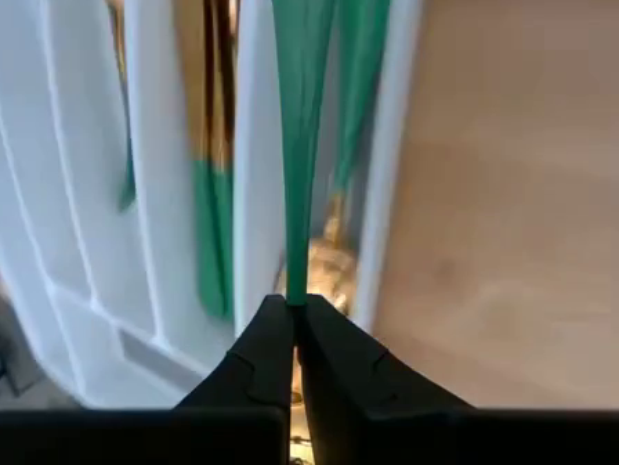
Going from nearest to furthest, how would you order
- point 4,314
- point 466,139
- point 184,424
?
point 184,424 < point 466,139 < point 4,314

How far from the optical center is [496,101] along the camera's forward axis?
0.154 metres

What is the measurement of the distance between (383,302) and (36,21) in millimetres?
242

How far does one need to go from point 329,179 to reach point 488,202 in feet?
0.202

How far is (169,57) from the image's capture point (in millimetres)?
189

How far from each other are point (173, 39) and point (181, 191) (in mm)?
73

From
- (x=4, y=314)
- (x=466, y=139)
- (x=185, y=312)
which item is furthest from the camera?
(x=4, y=314)

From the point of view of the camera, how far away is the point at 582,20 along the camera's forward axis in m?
0.134

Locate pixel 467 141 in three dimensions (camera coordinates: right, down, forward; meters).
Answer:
(0.055, -0.032, 0.164)

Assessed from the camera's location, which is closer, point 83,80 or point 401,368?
point 401,368

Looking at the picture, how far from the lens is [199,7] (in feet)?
0.574

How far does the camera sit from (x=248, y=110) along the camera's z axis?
0.538 ft

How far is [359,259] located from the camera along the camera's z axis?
0.197m

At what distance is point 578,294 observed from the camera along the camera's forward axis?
16.9cm

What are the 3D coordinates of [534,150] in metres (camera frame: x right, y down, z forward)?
(0.073, -0.027, 0.155)

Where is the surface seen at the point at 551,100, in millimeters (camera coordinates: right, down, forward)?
(74, -41, 146)

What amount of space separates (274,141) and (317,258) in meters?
0.055

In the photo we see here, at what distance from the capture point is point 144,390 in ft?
1.189

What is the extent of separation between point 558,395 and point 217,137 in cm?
18.1

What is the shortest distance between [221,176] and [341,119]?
6.9cm

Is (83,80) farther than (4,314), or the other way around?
(4,314)

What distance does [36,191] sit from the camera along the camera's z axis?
0.274 metres

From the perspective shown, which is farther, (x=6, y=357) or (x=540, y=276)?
(x=6, y=357)
